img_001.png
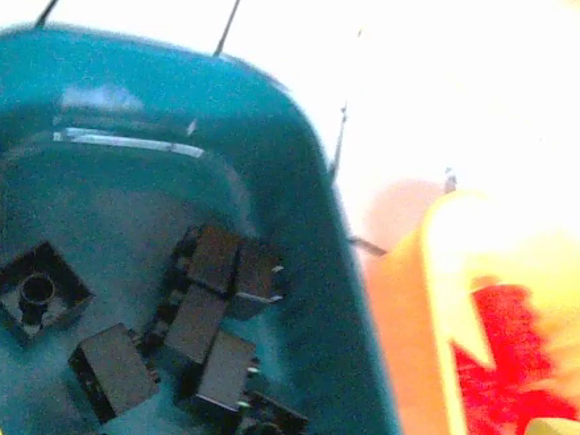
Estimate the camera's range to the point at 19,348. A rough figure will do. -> Approximately 207 millimetres
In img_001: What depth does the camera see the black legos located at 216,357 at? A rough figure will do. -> Approximately 217 millimetres
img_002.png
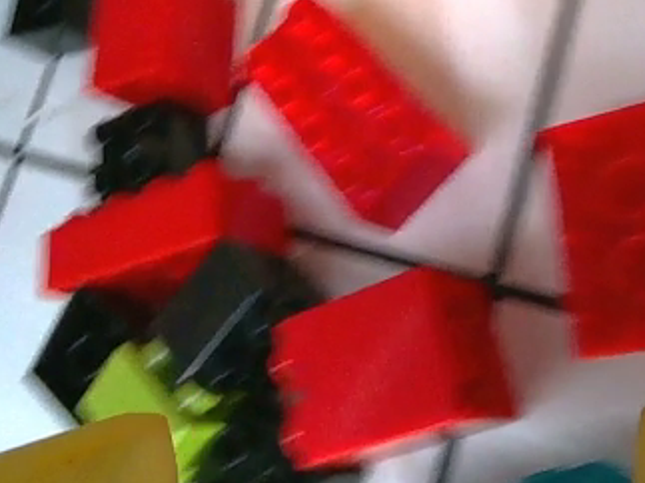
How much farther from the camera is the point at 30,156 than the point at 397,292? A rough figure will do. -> Approximately 134 millimetres
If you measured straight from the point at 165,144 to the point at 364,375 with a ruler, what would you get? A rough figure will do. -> Approximately 103 millimetres
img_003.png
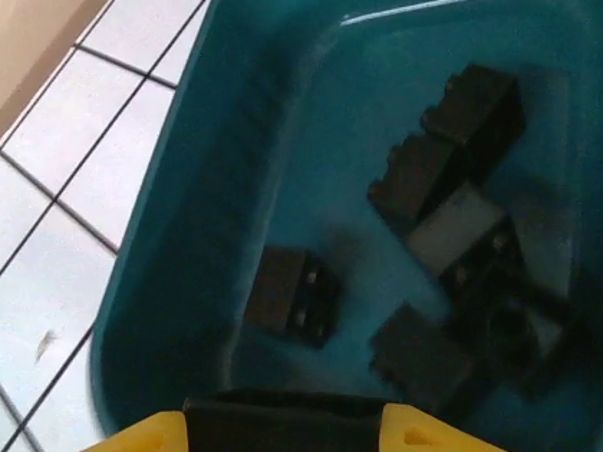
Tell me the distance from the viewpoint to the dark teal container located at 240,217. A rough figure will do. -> Approximately 258 millimetres
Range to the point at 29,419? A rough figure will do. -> Approximately 282 millimetres
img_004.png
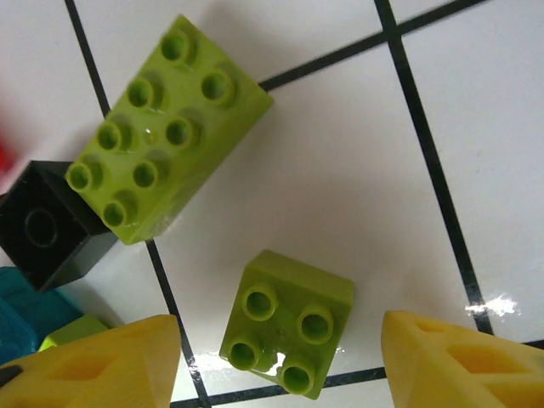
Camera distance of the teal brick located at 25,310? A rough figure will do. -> Approximately 118 millimetres
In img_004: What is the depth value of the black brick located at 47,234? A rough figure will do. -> Approximately 109 millimetres
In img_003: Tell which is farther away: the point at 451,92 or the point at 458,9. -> The point at 458,9
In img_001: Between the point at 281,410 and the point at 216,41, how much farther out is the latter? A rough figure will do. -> Approximately 127 millimetres
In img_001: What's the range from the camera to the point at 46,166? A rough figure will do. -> Approximately 249 millimetres
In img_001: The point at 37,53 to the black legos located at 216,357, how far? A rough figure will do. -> Approximately 148 millimetres
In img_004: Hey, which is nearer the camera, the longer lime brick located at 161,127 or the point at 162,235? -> The longer lime brick located at 161,127
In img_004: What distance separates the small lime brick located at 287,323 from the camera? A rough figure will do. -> Approximately 93 millimetres
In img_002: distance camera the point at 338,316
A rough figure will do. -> Approximately 172 millimetres
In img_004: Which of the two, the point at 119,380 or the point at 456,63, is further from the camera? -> The point at 456,63
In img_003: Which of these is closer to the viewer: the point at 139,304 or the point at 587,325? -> The point at 587,325
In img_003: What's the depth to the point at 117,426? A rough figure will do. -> Approximately 176 millimetres
